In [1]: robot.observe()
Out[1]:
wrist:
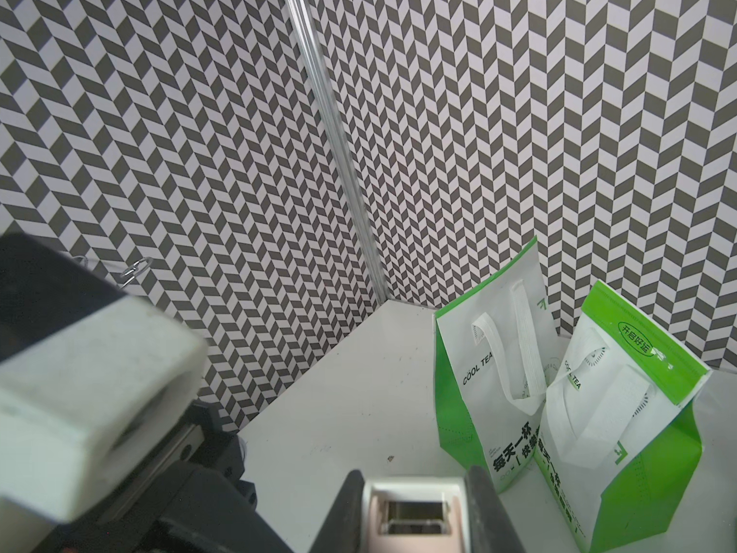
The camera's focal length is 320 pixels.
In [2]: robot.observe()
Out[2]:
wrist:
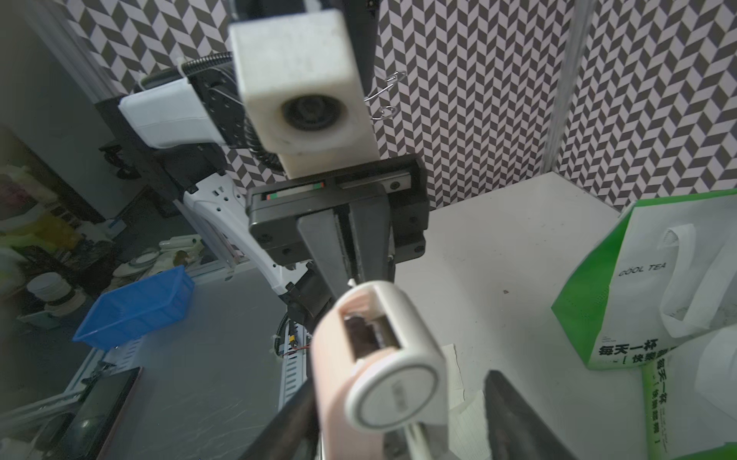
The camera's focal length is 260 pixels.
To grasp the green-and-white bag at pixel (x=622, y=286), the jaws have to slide right.
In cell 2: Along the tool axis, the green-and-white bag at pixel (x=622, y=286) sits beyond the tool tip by 20.9cm.
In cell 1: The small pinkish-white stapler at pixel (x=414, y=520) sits 8.1cm from the camera.
